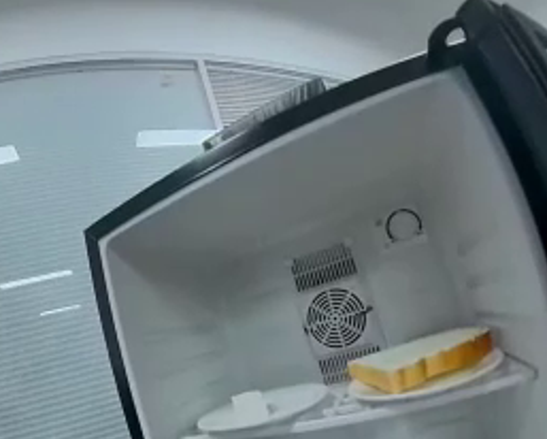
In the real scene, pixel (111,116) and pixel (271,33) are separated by 1.151 m, point to point.
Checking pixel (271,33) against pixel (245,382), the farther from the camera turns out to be pixel (271,33).
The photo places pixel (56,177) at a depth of 1.099 m.
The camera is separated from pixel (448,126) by 0.262 m.
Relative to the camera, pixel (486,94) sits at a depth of 0.218 m.
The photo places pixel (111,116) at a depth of 1.307 m.
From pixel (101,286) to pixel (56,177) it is 1.022 m.
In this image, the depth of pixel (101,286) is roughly 0.323 m.
